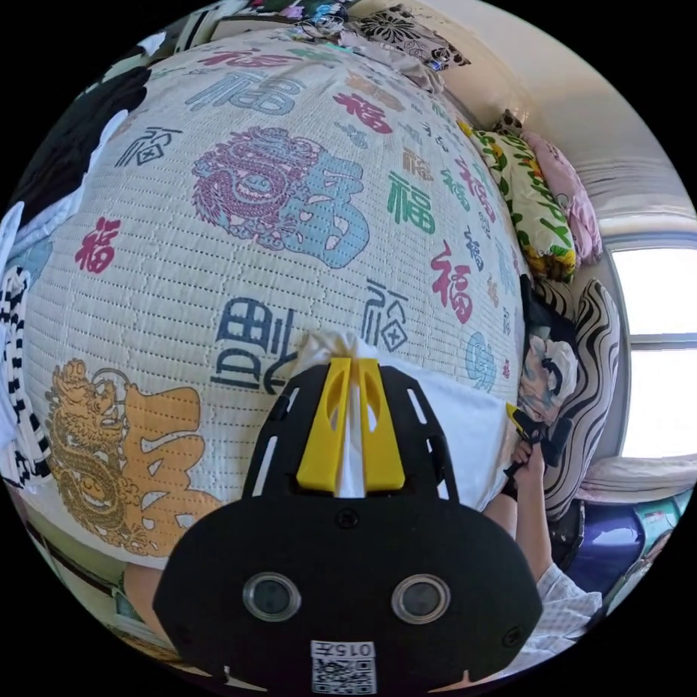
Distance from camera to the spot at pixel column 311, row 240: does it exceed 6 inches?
Yes.
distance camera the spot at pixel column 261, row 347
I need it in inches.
6.2 inches.
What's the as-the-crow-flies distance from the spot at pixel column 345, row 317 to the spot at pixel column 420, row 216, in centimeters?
21.5 centimeters.
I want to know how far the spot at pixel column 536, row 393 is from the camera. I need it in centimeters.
49.3 centimeters.
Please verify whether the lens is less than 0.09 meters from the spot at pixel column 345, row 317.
No.
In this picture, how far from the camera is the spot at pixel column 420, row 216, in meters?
0.271 meters.
